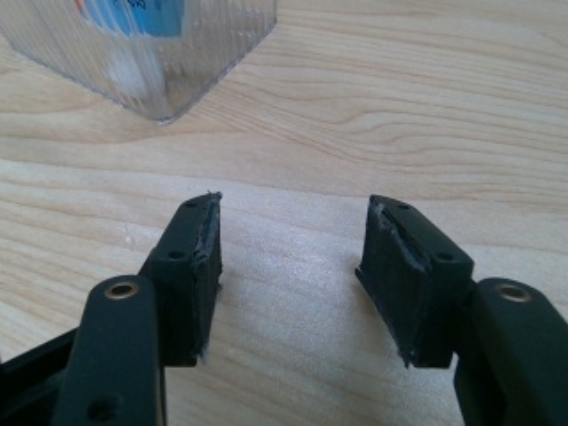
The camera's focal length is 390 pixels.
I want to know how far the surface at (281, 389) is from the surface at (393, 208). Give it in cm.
5.2 centimetres
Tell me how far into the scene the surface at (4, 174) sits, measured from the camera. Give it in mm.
131 millimetres
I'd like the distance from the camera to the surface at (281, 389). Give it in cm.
9.6 centimetres
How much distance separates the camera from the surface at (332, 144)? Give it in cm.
13.8 centimetres
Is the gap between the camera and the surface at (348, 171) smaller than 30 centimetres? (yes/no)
Yes
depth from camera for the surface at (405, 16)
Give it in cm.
17.7 centimetres
